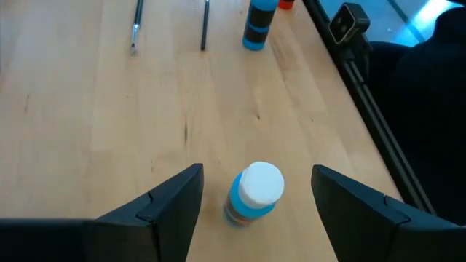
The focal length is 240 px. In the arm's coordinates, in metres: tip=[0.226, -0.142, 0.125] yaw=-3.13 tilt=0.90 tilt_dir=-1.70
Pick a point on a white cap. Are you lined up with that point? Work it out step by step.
White cap: pixel (261, 183)
Spot straight below the gripper: (237, 202)
Offset right in the image ~ 0.012 m
Offset up in the image ~ 0.009 m
Image right, in the arm's axes = (cos(yaw), sin(yaw)) = (cos(-3.13), sin(-3.13)) = (-1.000, -0.012)
Image up, in the arm's axes = (-sin(yaw), cos(yaw)) = (0.012, -1.000)
Move = offset right * image right + offset up * image up = 0.012 * (-1.000, -0.012) + 0.009 * (0.012, -1.000) = (-0.012, -0.009) m
Target = tip + move = (0.226, -0.142) + (-0.012, -0.009) = (0.214, -0.151) m
Distance to move = sqrt((-0.012)**2 + (-0.009)**2) = 0.015 m
Lined up (within 0.02 m)? 0.015 < 0.02, so yes
